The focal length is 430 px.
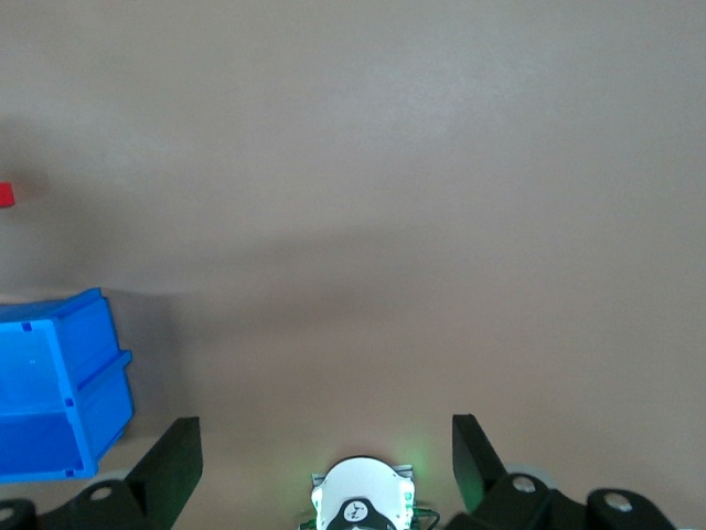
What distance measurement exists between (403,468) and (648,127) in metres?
0.685

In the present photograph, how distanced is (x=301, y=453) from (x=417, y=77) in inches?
26.14

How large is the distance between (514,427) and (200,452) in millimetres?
720

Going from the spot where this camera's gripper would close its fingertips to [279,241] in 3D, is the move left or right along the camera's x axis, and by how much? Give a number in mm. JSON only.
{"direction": "left", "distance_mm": 110}

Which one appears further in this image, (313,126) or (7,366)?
(7,366)

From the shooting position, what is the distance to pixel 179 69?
61.6 cm

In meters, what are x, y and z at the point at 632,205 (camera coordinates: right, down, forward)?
(0.420, -0.092, 0.642)

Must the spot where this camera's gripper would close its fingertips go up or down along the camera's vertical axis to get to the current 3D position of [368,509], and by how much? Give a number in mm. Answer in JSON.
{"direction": "down", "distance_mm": 322}

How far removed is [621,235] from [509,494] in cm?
67.7

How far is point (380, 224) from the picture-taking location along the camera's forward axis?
26.21 inches

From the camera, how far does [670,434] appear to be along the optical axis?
742 mm

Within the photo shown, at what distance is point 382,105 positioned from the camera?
61.9 centimetres

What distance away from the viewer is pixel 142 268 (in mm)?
699

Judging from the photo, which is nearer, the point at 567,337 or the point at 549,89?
the point at 549,89

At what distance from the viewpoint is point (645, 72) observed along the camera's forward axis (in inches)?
23.36

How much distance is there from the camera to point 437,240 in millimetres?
669

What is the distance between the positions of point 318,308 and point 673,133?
0.592m

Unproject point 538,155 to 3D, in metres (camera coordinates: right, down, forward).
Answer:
(0.271, -0.165, 0.629)

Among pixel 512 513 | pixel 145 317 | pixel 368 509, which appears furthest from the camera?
pixel 145 317

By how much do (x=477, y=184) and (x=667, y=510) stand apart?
0.709 meters

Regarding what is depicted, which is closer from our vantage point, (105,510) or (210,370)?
(105,510)

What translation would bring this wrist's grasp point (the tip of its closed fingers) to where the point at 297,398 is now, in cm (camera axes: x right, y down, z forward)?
(-9.2, 17.1, 58.8)

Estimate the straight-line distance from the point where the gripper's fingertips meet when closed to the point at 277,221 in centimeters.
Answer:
53.5

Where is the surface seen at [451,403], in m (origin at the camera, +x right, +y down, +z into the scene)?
(0.167, 0.238, 0.742)

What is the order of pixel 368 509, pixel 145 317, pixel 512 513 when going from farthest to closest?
pixel 145 317
pixel 368 509
pixel 512 513

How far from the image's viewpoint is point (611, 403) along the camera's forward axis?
28.74 inches

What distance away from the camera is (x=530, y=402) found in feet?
2.416
